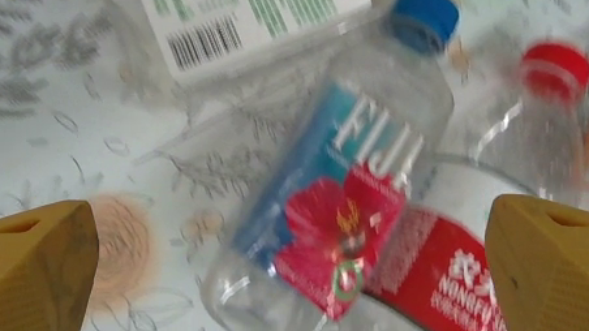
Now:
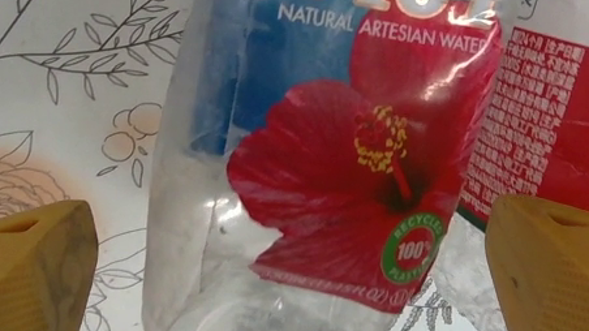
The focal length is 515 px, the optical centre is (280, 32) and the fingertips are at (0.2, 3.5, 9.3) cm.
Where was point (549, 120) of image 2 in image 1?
[418, 245]
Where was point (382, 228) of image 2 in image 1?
[338, 260]
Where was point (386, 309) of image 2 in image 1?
[327, 313]
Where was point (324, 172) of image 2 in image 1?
[322, 219]
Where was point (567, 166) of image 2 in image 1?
[420, 264]
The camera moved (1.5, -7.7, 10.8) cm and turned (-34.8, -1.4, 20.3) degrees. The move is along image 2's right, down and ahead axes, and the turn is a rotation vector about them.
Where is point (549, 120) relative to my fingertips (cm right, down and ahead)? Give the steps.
Same point in image 1: (418, 245)
Lens distortion: small
With the camera's turn undone = (418, 245) rotated by (34.8, 1.4, -20.3) degrees = (436, -136)
Disparity in y = -136 − 120 = -256 px
Pixels from centre = -136 − 32 = -168 px
Depth = (focal length × move down − pixels from centre × move ahead) / disparity = (515 × (-7.7) − (-168) × 10.8) / (-256) = (-3965.5 − (-1814.4)) / (-256) = -2151.1 / (-256) = 8.4 cm
Right of the camera = (x − centre x) × depth / focal length = (549 − 280) × 8.4 / 515 = 4.4 cm
Down from the camera = (y − centre y) × depth / focal length = (120 − 32) × 8.4 / 515 = 1.4 cm
From the fingertips = (right, down, depth) − fingertips = (4.4, 1.4, 8.4) − (0.2, 3.5, 9.3) = (4.2, -2.1, -0.9) cm
Between the fingers? no
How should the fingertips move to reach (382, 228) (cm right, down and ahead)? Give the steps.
Same point in image 1: (338, 260)
Lens distortion: small
With the camera's turn undone = (338, 260) rotated by (34.8, 1.4, -20.3) degrees = (364, -95)
Disparity in y = -95 − 228 = -323 px
Pixels from centre = -95 − 32 = -127 px
Depth = (focal length × move down − pixels from centre × move ahead) / disparity = (515 × (-7.7) − (-127) × 10.8) / (-323) = (-3965.5 − (-1371.6)) / (-323) = -2593.9 / (-323) = 8.0 cm
Right of the camera = (x − centre x) × depth / focal length = (382 − 280) × 8.0 / 515 = 1.6 cm
Down from the camera = (y − centre y) × depth / focal length = (228 − 32) × 8.0 / 515 = 3.0 cm
From the fingertips = (right, down, depth) − fingertips = (1.6, 3.0, 8.0) − (0.2, 3.5, 9.3) = (1.4, -0.5, -1.3) cm
Between the fingers? yes
